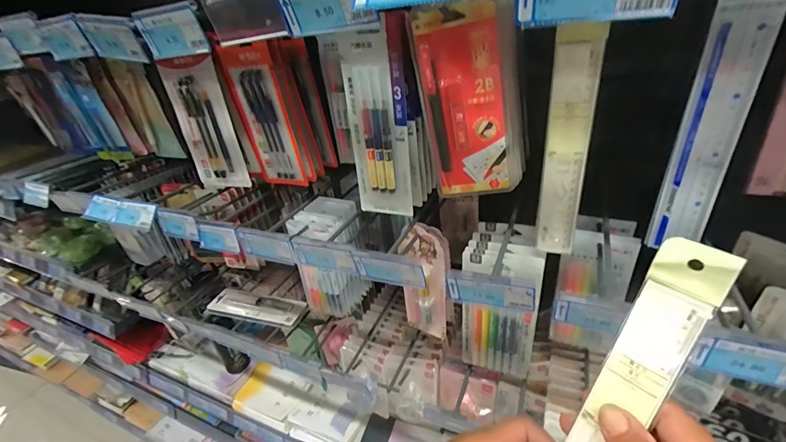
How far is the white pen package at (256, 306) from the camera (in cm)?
72.9
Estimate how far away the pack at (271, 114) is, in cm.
50.1
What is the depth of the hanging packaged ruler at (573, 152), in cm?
35.7
